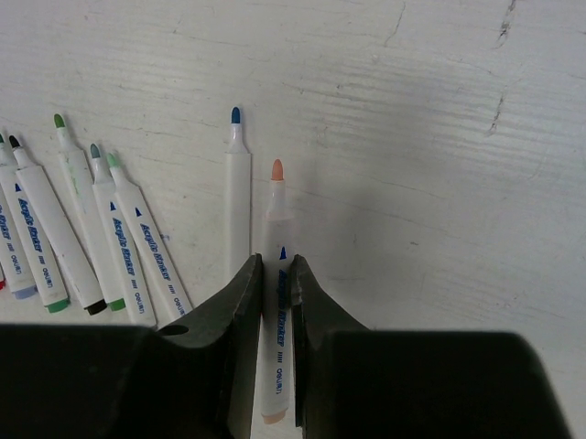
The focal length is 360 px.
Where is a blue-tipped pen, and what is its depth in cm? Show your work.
Pixel: (237, 192)
Endpoints: (224, 194), (251, 194)
Size in pixels = 251 − 224 = 27 px
Actual size ≈ 1.4 cm
Distance from the camera = focal length × actual size / size in pixels = 360 × 1.4 / 27 = 18.7 cm
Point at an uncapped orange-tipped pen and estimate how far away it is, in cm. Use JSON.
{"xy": [276, 219], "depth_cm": 13.0}
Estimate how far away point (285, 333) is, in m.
0.14
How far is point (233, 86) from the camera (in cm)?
16.4
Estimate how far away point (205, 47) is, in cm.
16.3
